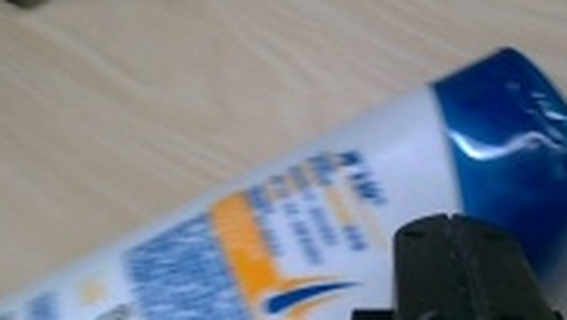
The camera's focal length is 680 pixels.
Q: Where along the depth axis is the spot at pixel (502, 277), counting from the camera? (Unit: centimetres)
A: 8.2
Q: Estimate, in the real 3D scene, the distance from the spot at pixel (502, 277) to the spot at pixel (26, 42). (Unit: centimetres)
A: 19.6
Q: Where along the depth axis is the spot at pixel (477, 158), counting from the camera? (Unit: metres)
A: 0.125
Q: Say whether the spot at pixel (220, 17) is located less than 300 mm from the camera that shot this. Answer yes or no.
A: yes
